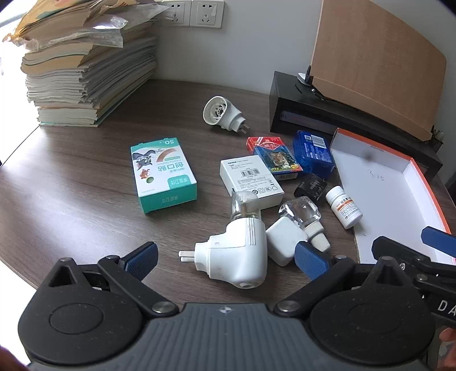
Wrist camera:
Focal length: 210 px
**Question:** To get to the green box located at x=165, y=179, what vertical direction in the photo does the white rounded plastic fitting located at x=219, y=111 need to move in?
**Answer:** down

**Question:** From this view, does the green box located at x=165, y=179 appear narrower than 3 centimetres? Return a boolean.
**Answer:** false

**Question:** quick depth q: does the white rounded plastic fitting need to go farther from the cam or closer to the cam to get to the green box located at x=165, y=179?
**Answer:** closer

